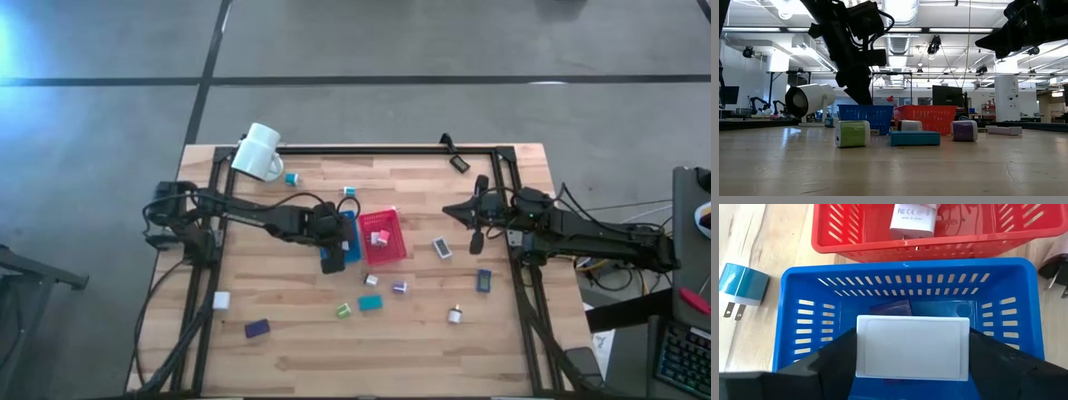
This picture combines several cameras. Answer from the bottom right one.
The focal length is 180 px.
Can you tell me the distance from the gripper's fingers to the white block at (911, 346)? 1.7 centimeters
